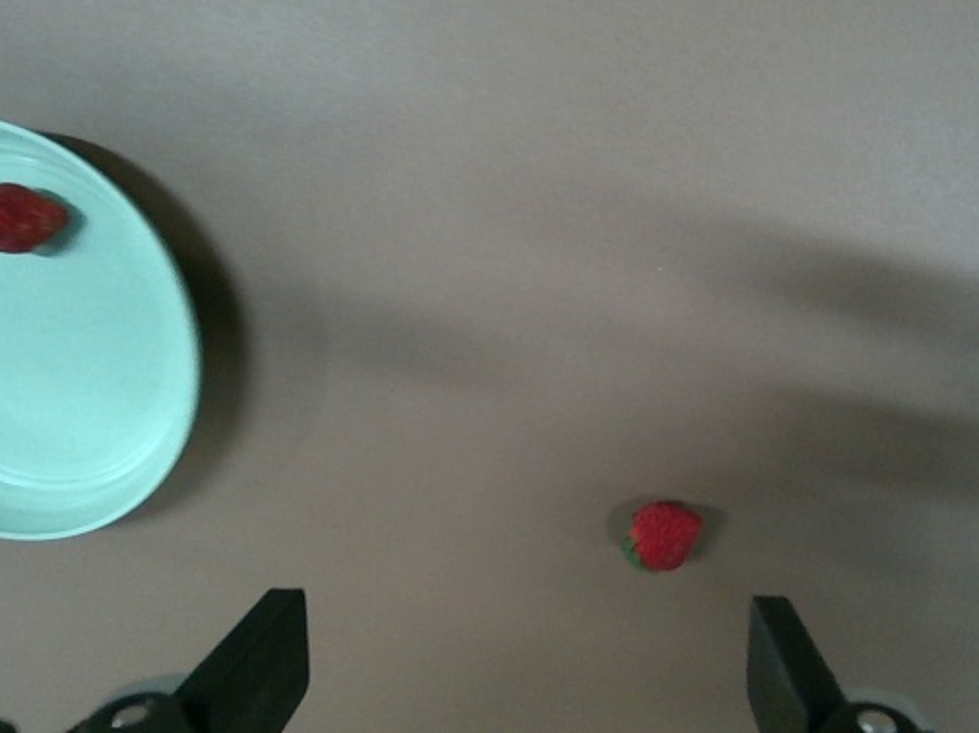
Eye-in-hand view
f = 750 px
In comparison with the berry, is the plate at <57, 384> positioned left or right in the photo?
left

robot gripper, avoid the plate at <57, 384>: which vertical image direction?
down

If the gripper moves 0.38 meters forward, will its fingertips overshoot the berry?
yes

